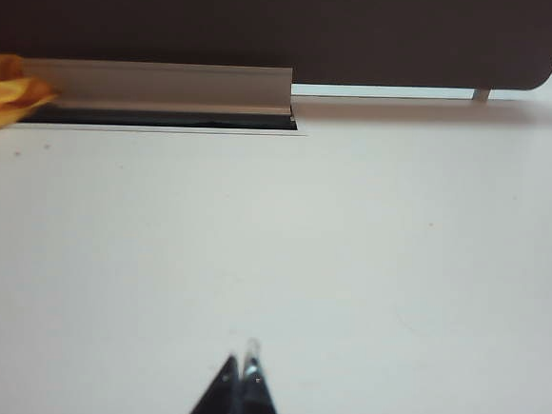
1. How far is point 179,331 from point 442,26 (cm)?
56.4 cm
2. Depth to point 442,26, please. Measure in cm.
61.6 cm
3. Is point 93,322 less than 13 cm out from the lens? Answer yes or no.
no
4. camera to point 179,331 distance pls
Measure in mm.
278 mm
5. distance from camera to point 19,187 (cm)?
41.2 cm
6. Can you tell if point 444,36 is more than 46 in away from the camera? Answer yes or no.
no
